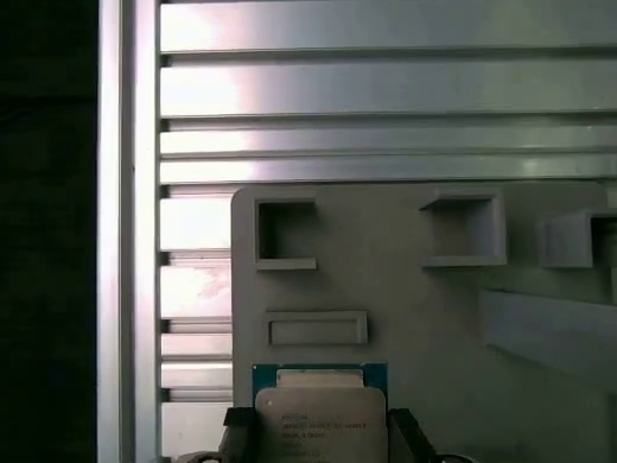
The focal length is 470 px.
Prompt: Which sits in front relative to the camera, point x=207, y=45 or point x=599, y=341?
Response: It looks like point x=599, y=341 is nearer.

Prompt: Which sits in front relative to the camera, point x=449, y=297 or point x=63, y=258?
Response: It looks like point x=449, y=297 is nearer.

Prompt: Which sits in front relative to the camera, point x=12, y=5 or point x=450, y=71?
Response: It looks like point x=450, y=71 is nearer.

